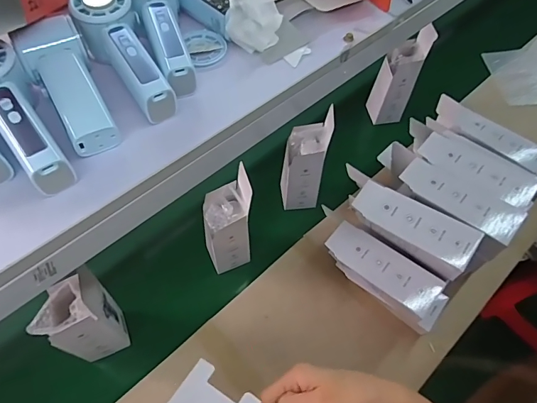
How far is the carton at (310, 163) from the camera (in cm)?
81.1
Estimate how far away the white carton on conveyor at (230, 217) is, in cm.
72.7
